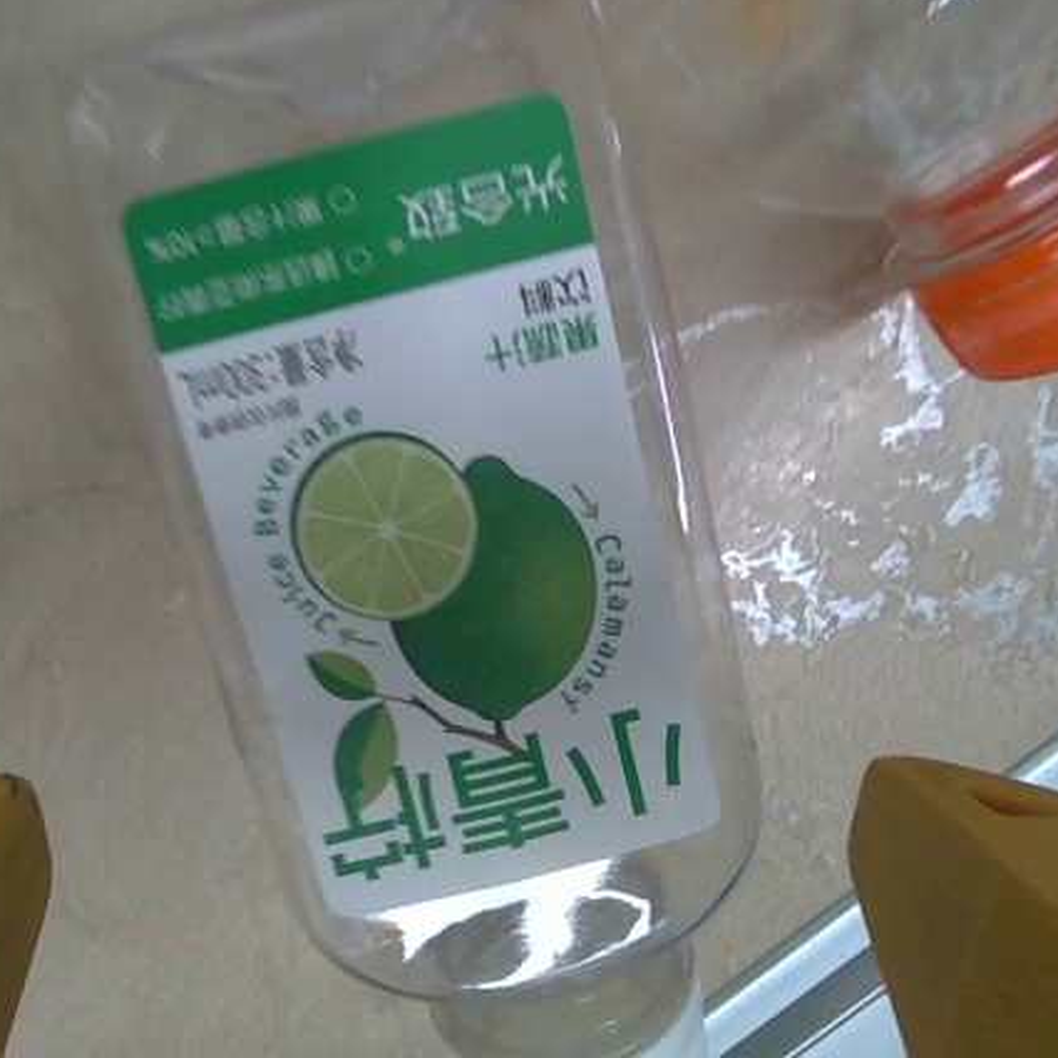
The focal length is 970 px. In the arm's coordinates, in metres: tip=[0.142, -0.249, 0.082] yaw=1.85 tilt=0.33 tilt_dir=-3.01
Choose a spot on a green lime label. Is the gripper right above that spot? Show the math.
Green lime label: at (430, 537)
Where the gripper would land: (429, 706)
Error right in the image ≈ 0.000 m
Error up in the image ≈ 0.021 m
Image right, in the arm's axes = (cos(yaw), sin(yaw)) = (cos(1.85), sin(1.85)) = (-0.276, 0.961)
Image up, in the arm's axes = (-sin(yaw), cos(yaw)) = (-0.961, -0.276)
Move = error right × image right + error up × image up = 0.000 × (-0.276, 0.961) + 0.021 × (-0.961, -0.276) = (-0.020, -0.006) m
New position = tip + move = (0.142, -0.249) + (-0.020, -0.006) = (0.122, -0.255) m
Distance to move = √((-0.020)² + (-0.006)²) = 0.021 m
Lined up (within 0.02 m)? 0.021 ≥ 0.02, so no
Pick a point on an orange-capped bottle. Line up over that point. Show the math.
Orange-capped bottle: at (1039, 276)
Where the gripper would land: (429, 706)
Error right in the image ≈ 0.071 m
Error up in the image ≈ 0.052 m
Image right, in the arm's axes = (cos(yaw), sin(yaw)) = (cos(1.85), sin(1.85)) = (-0.276, 0.961)
Image up, in the arm's axes = (-sin(yaw), cos(yaw)) = (-0.961, -0.276)
Move = error right × image right + error up × image up = 0.071 × (-0.276, 0.961) + 0.052 × (-0.961, -0.276) = (-0.070, 0.054) m
New position = tip + move = (0.142, -0.249) + (-0.070, 0.054) = (0.072, -0.195) m
Distance to move = √((-0.070)² + 0.054²) = 0.088 m
Lined up already (within 0.02 m)? 0.088 ≥ 0.02, so no
